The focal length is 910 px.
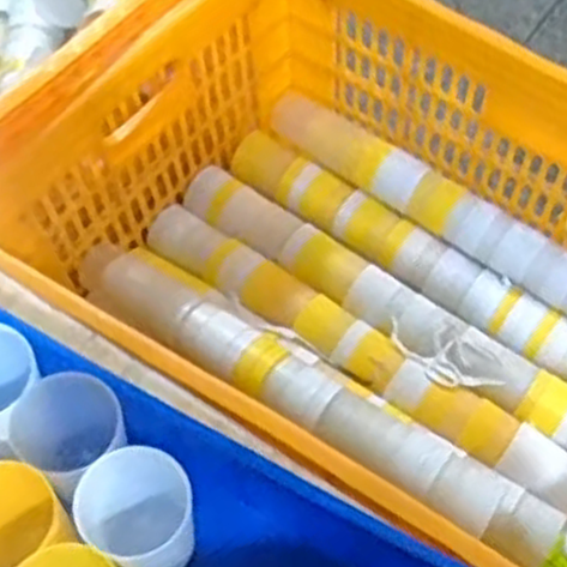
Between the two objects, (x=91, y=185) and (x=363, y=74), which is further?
(x=363, y=74)

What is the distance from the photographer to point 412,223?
3.264ft

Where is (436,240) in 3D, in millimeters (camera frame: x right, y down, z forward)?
(168, -47, 985)

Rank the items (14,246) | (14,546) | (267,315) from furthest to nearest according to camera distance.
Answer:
(267,315) > (14,246) > (14,546)

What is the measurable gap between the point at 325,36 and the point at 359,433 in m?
0.45

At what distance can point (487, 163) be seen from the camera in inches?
38.05

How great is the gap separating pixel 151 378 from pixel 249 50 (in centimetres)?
45.2

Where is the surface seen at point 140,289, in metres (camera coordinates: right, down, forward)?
(-0.138, 0.007, 0.914)

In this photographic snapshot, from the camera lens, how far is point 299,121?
3.565 feet

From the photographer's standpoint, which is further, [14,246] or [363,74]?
[363,74]

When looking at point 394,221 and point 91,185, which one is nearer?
point 91,185

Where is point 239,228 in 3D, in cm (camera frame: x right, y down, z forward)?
(-4.7, -5.9, 100.6)

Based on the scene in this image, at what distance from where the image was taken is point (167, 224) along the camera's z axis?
3.371 feet

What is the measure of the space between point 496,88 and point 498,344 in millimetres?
255

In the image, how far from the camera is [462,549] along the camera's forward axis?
60.5cm

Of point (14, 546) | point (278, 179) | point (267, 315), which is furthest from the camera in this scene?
point (278, 179)

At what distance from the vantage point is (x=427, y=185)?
0.99 metres

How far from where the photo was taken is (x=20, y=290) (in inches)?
27.87

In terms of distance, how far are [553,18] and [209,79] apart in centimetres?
114.0

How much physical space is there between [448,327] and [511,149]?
0.19m

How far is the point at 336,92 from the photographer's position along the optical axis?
105.8 centimetres

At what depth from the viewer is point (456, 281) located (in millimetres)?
970

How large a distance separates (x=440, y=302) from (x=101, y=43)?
427 mm
